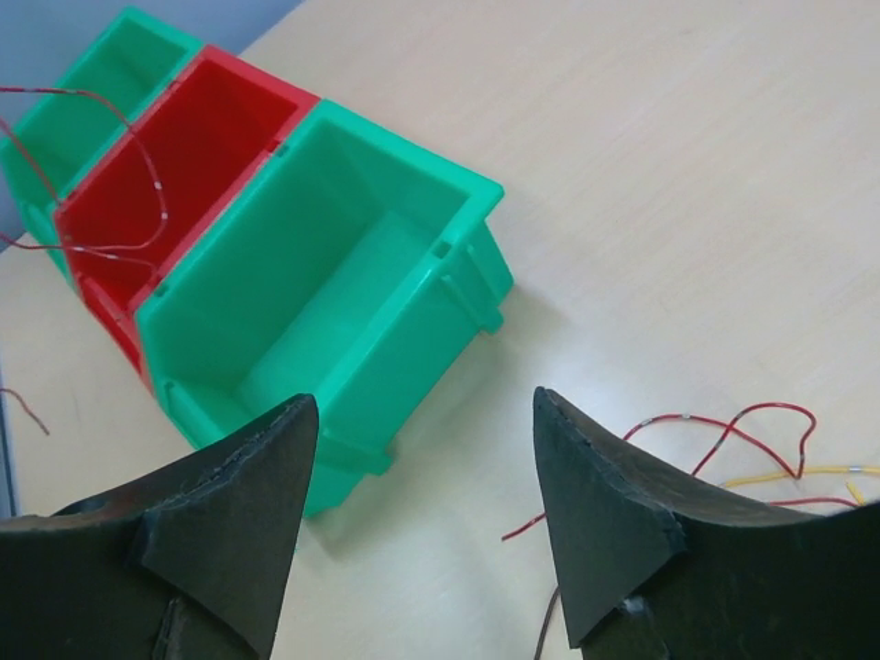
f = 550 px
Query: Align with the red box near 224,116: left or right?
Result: left
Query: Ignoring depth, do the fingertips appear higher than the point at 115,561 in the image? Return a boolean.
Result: True
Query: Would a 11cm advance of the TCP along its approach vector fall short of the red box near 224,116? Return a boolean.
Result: True
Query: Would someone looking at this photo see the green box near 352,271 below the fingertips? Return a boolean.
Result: False
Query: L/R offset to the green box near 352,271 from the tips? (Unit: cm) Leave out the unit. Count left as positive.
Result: +4.7
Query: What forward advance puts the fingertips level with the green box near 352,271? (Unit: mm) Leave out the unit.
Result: 152
